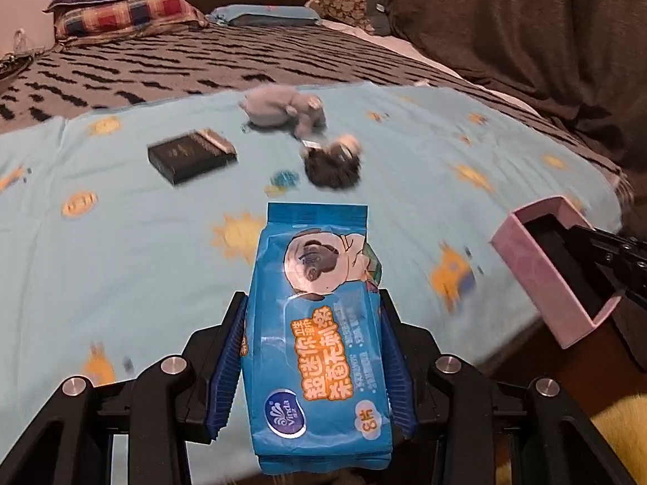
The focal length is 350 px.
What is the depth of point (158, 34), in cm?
125.1
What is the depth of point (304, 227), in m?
0.134
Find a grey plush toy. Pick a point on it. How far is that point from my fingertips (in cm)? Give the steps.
Where the fingertips would meet: at (312, 303), depth ≈ 13.1 cm
Grey plush toy: at (270, 107), depth ≈ 46.2 cm
Forward = object depth - fingertip depth = 46.2 - 13.1 = 33.1 cm
Right of the fingertips ≈ -5.9 cm
Down from the fingertips ≈ -18.3 cm
Distance = √(forward² + right² + down²) = √(33.1² + (-5.9)² + (-18.3)²) = 38.3 cm
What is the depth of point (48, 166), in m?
0.362
